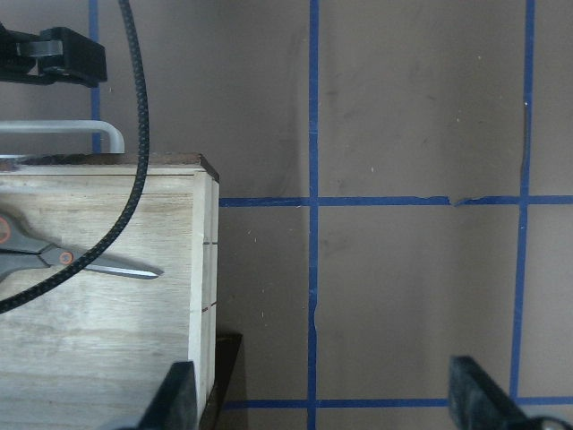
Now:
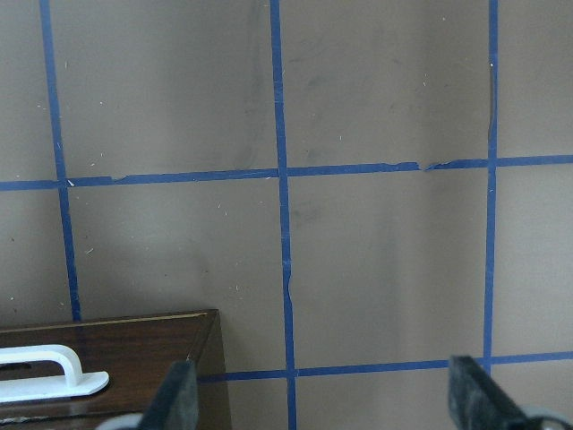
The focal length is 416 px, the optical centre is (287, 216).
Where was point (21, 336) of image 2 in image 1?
hidden
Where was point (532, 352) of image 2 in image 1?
[559, 394]
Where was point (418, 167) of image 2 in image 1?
[449, 202]
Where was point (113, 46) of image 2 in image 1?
[155, 73]
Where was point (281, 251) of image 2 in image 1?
[308, 279]
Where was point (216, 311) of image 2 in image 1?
[240, 337]
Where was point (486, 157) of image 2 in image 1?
[518, 194]
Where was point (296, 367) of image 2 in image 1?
[318, 398]
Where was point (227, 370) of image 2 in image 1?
[249, 397]
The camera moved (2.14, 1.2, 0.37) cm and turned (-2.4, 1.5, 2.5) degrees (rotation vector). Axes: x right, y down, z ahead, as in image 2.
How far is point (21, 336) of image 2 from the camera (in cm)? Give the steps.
Match in image 1: hidden, so can't triangulate
Estimated depth ≈ 44.8 cm
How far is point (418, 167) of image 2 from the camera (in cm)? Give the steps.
Match in image 1: (449, 202)
Lens distortion: small
Corrected for the turn = (449, 202) rotated by (2.4, -1.5, -2.5) degrees = (436, 178)
Disparity in x = 436 - 418 = 18 px
Pixels from centre = 436 - 287 = 149 px
Depth = (focal length × move right - pixels from centre × move ahead) / disparity = (416 × 2.14 - 149 × 0.37) / 18 = (890.24 - 55.13) / 18 = 835.11 / 18 = 46.4 cm
